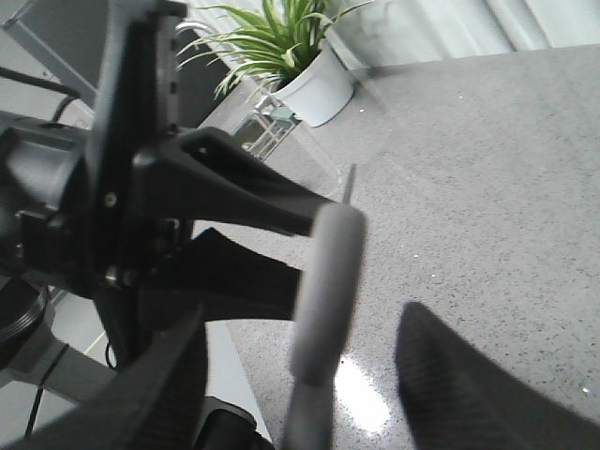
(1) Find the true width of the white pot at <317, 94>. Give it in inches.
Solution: About 6.0 inches, judging by the image.
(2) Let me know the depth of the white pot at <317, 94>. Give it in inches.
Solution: Roughly 41.3 inches.
